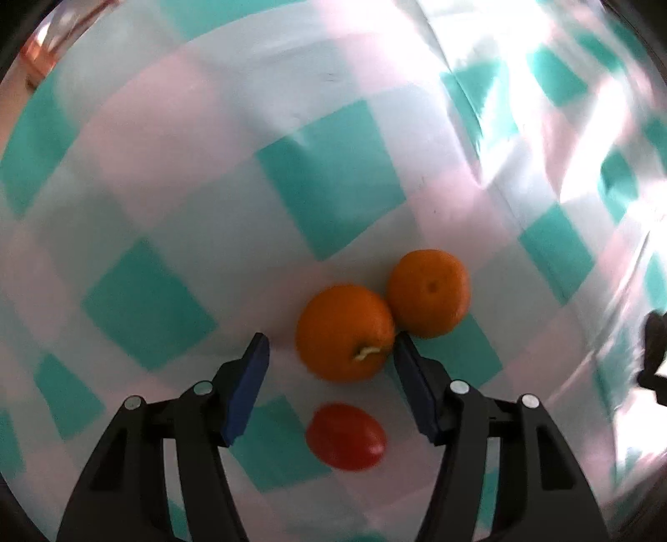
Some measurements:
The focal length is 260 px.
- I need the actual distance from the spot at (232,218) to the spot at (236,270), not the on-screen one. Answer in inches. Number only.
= 0.9
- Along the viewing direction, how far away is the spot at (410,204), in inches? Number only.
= 5.1
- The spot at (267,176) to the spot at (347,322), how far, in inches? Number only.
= 2.7
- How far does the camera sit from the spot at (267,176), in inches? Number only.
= 3.9
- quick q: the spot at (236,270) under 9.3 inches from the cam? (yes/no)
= yes
